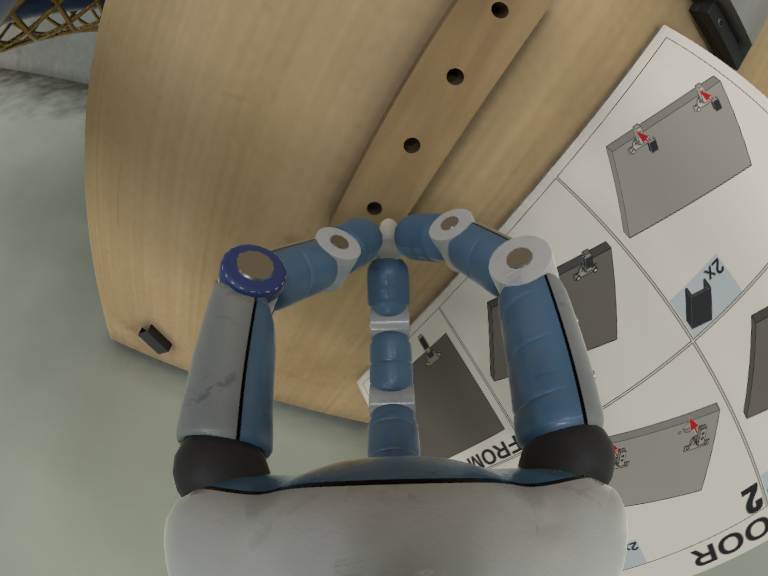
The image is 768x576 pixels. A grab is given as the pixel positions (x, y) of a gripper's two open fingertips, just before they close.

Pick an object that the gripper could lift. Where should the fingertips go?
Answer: [[140, 319], [172, 352]]

